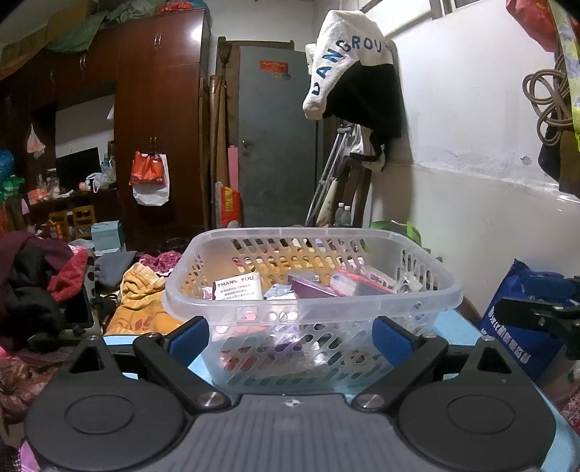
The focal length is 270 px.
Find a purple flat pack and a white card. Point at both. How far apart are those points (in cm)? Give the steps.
Purple flat pack: at (314, 289), depth ≈ 29.1 cm
White card: at (237, 288), depth ≈ 26.2 cm
Offset across the image ≈ 7.7 cm
Depth offset = 29.1 - 26.2 = 2.9 cm
Distance = sqrt(offset across the image^2 + depth offset^2) = sqrt(7.7^2 + 2.9^2) = 8.2 cm
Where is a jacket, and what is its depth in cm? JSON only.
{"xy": [355, 73], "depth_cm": 94.5}
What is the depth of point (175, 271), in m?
0.243
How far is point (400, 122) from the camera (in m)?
1.093
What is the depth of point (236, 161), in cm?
245.8
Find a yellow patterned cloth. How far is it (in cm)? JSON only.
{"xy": [145, 309], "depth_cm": 87.1}
